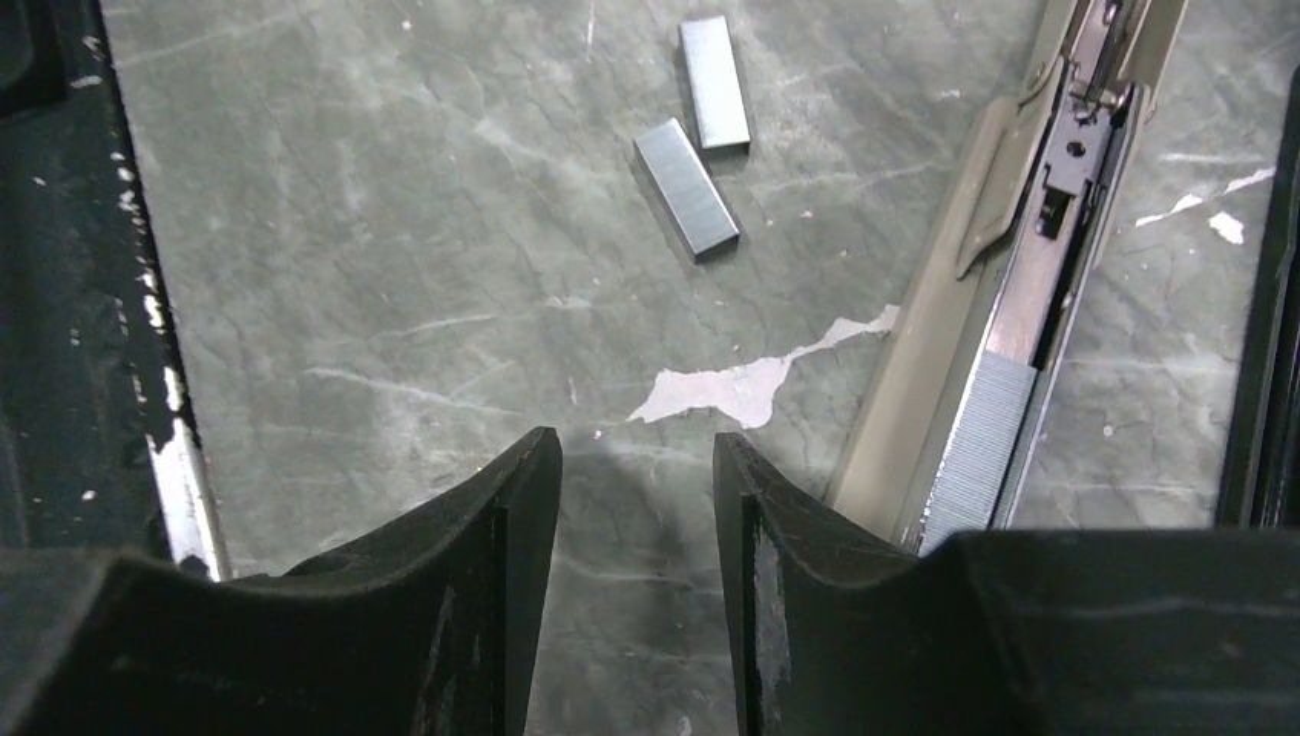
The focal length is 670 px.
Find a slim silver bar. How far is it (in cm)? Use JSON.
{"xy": [696, 210], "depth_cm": 16.0}
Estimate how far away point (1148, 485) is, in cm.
15.0
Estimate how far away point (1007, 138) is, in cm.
15.5
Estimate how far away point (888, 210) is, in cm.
16.5
